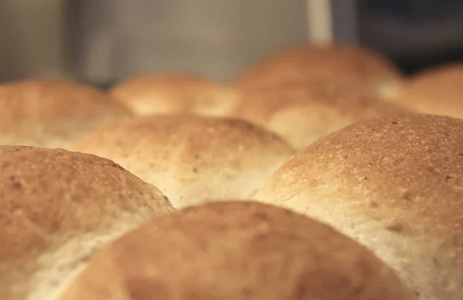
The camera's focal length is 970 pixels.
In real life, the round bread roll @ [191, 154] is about 9 cm long.
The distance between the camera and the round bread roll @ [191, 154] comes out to 41 cm.
